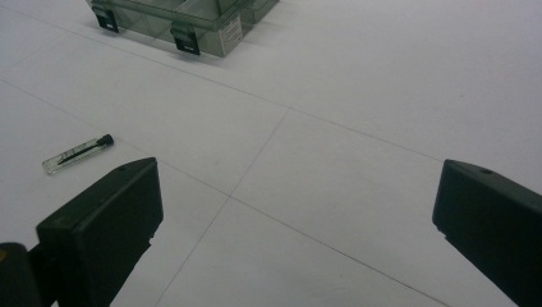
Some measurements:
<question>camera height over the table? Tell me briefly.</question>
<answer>The lens's height over the table is 7.0 inches.</answer>
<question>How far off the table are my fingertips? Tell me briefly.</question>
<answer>To bring its tips level with the table, the hand must descend 3.1 inches.</answer>
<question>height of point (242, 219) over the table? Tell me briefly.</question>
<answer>Point (242, 219) is 0.0 inches above the table.</answer>
